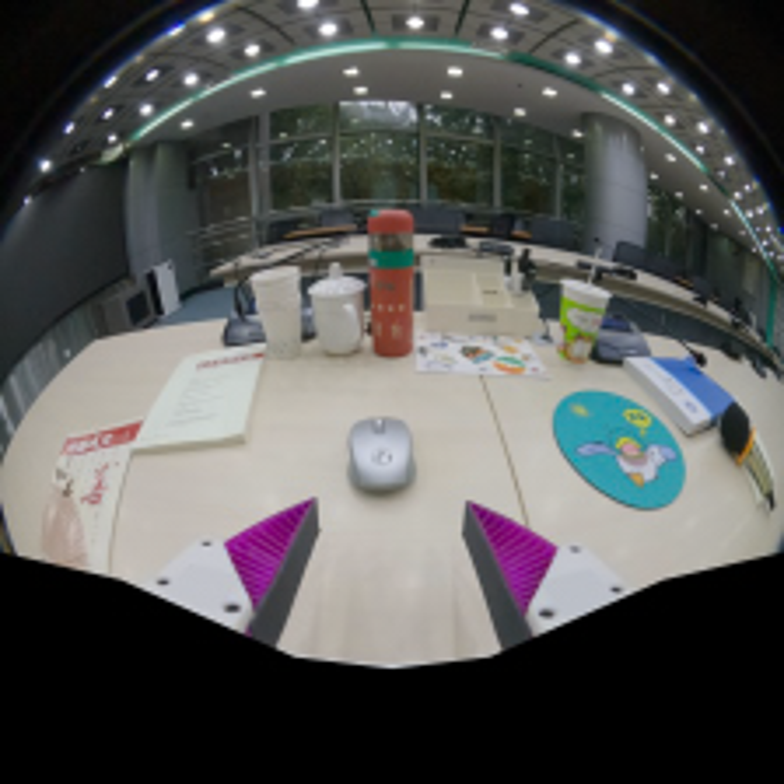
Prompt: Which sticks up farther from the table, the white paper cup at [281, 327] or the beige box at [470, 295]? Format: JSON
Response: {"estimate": "beige box"}

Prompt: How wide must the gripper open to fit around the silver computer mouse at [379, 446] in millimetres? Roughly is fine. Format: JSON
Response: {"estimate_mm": 53}

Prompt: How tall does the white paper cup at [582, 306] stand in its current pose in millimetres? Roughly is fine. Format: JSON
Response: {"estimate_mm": 133}

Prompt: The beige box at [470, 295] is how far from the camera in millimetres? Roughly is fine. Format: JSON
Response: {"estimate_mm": 564}

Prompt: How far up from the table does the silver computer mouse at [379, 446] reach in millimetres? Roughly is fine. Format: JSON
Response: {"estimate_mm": 32}

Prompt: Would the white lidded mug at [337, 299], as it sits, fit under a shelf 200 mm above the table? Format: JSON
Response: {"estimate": true}

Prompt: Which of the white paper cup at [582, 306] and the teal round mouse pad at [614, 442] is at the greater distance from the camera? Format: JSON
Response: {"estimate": "white paper cup"}

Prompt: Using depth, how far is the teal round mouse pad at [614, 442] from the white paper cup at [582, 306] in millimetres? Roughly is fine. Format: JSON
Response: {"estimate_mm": 215}

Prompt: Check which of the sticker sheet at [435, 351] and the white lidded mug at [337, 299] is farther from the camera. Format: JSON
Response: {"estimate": "sticker sheet"}

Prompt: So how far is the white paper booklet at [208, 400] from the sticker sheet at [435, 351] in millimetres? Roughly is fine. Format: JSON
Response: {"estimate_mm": 359}

